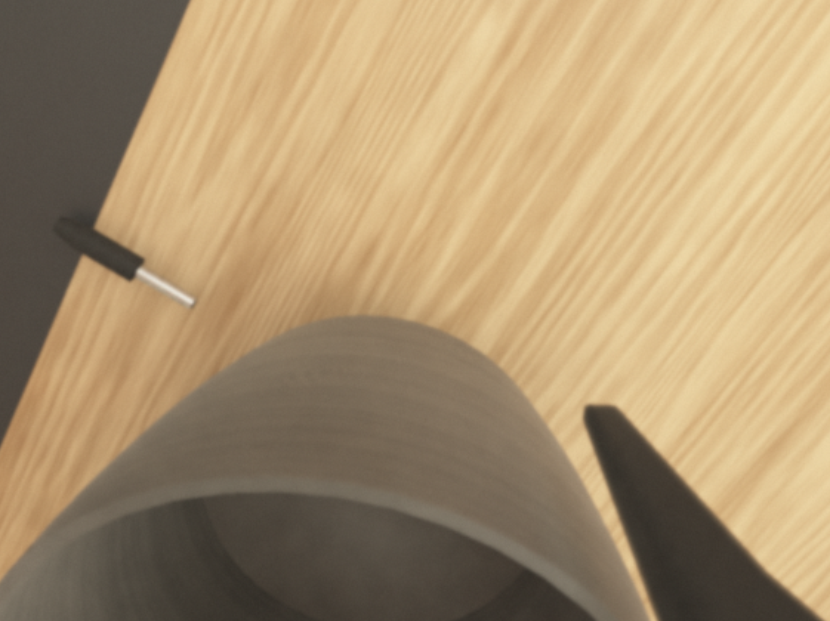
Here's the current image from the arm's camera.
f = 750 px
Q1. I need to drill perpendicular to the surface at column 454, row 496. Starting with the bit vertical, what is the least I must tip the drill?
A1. 89 deg

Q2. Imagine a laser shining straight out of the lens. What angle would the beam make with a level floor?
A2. 69 deg

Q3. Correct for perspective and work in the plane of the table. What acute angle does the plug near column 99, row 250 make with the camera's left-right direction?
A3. 32 deg

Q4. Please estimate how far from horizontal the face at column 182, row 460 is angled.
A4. 89 deg

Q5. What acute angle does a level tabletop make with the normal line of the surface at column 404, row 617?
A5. 90 deg

